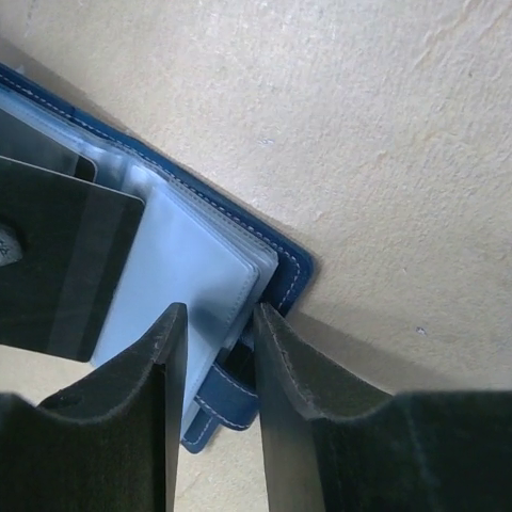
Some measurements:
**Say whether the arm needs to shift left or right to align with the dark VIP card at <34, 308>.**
To center on the dark VIP card at <34, 308>, the arm must translate left.

